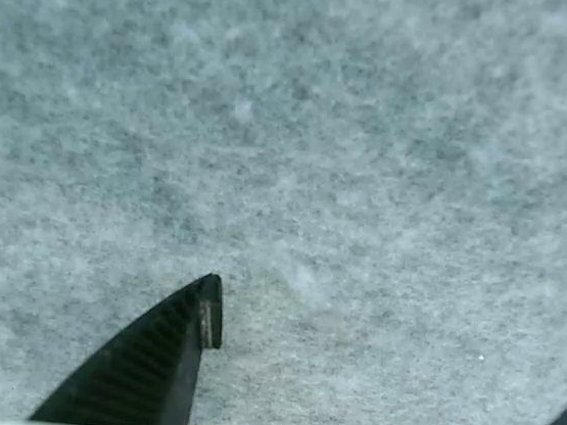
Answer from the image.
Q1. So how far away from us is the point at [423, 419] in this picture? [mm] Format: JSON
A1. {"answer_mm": 172}

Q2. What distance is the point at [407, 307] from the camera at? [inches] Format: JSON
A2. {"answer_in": 5.7}

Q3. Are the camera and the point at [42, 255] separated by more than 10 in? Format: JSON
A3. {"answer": false}

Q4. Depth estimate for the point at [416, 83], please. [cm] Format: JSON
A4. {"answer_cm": 10.7}

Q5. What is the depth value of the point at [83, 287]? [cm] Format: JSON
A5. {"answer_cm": 14.1}

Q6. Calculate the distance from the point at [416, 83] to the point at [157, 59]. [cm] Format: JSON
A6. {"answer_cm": 5.9}

